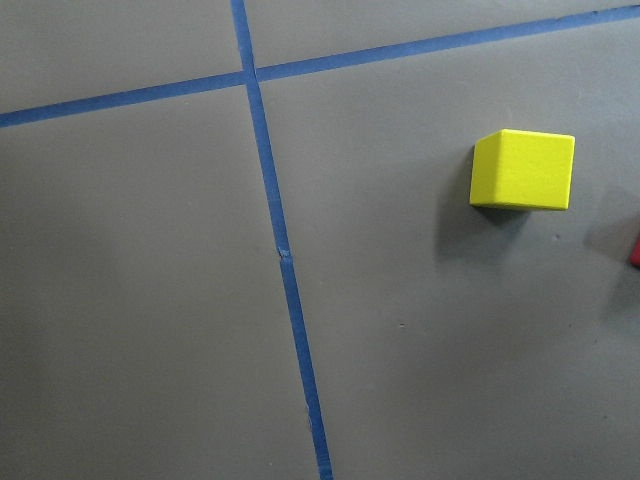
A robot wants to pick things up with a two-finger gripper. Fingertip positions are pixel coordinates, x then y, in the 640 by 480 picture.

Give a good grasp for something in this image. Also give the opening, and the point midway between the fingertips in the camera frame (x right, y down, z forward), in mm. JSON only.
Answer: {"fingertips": [[489, 233], [533, 115]], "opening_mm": 90, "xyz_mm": [136, -48, 332]}

